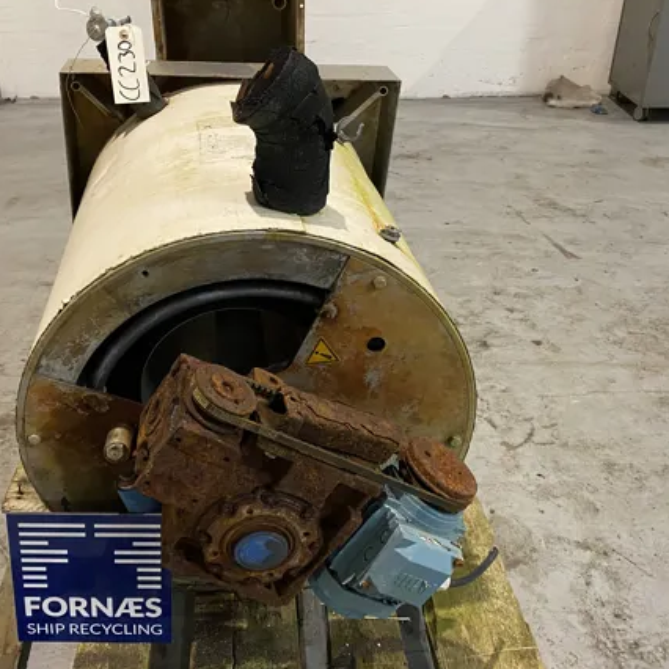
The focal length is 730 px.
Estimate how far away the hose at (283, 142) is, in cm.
84.3
